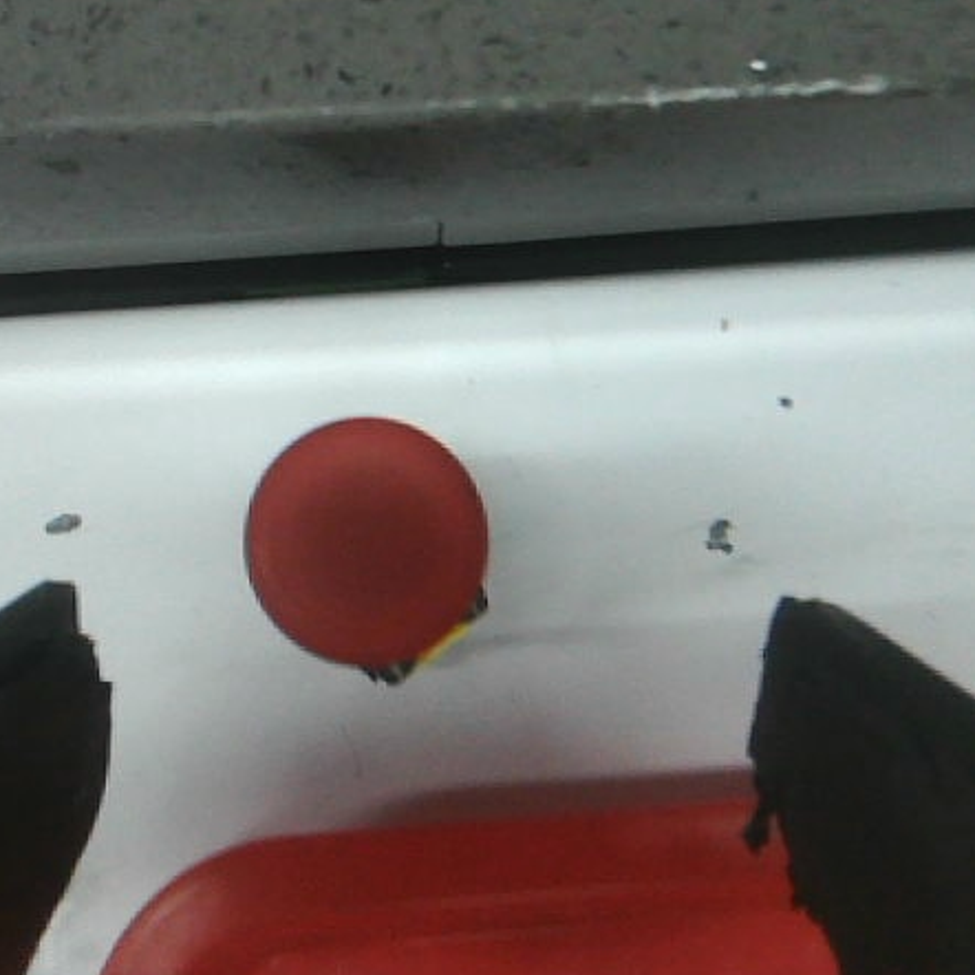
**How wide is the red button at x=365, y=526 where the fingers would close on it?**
3.9cm

